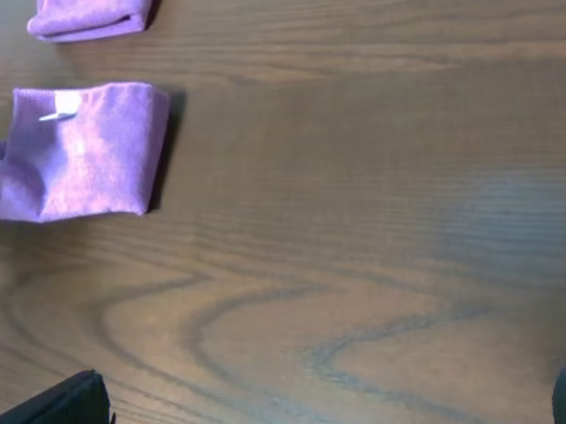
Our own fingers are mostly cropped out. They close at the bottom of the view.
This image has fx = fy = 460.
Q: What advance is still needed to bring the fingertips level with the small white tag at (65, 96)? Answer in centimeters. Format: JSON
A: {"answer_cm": 34}
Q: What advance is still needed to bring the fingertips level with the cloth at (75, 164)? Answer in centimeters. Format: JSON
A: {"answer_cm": 30}
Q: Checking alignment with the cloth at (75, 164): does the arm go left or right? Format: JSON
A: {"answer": "left"}
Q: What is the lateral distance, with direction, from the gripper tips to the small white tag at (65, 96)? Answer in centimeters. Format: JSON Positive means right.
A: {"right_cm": -23}
